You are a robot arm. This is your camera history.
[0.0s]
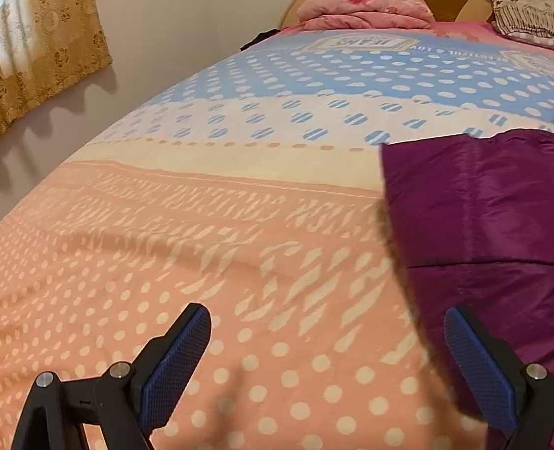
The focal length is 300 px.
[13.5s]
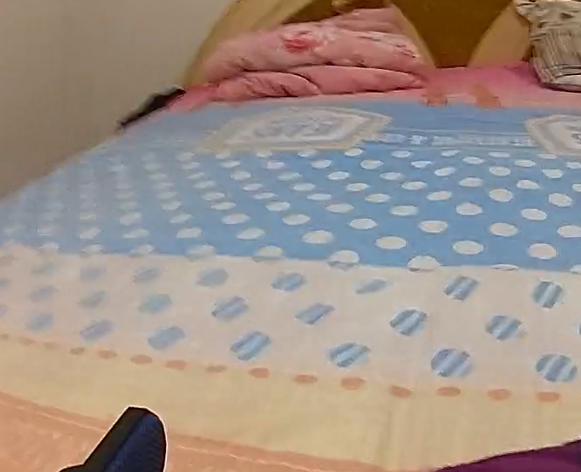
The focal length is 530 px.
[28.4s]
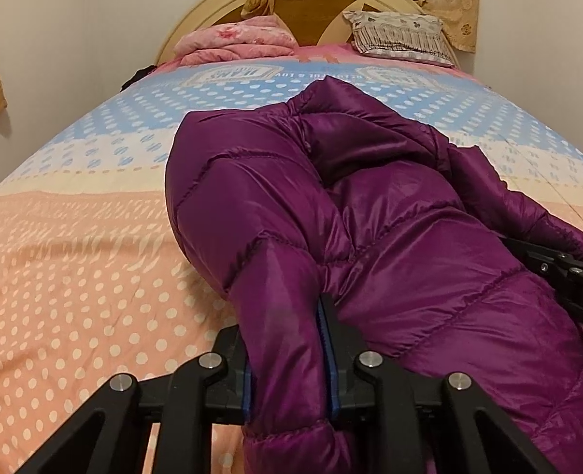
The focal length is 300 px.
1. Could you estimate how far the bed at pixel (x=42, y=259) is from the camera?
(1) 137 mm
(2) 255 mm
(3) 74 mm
2
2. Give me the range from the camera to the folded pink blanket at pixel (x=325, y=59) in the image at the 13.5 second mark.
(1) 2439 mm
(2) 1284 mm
2
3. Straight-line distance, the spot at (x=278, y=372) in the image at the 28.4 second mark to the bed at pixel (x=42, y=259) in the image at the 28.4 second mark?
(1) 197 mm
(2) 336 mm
2
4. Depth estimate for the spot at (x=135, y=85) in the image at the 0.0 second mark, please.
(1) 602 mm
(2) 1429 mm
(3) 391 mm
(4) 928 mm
2
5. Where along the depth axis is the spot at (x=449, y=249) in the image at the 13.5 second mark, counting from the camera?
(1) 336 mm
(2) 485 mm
2
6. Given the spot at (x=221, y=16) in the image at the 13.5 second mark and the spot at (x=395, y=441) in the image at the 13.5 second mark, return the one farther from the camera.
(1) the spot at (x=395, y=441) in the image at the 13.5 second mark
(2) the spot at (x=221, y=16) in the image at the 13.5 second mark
2
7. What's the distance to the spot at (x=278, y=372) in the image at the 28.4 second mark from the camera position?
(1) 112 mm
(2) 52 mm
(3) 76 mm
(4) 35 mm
3
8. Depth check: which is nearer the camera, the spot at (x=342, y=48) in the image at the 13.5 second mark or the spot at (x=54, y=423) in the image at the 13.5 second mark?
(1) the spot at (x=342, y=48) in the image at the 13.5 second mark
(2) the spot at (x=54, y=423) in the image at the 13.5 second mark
2
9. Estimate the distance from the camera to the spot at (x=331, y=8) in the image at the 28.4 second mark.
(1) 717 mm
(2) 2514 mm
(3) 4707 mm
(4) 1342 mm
4
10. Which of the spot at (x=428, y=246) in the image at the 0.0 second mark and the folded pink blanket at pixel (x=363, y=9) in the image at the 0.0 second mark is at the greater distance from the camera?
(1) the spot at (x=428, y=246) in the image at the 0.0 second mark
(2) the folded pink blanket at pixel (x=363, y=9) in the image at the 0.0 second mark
2
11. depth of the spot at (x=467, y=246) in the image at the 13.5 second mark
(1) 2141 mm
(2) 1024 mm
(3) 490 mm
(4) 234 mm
3
